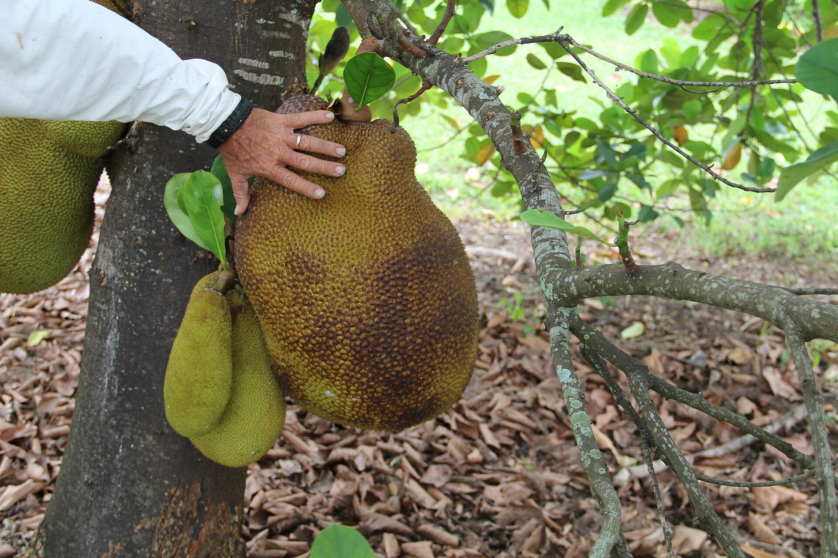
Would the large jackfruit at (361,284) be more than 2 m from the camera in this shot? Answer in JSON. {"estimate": false}
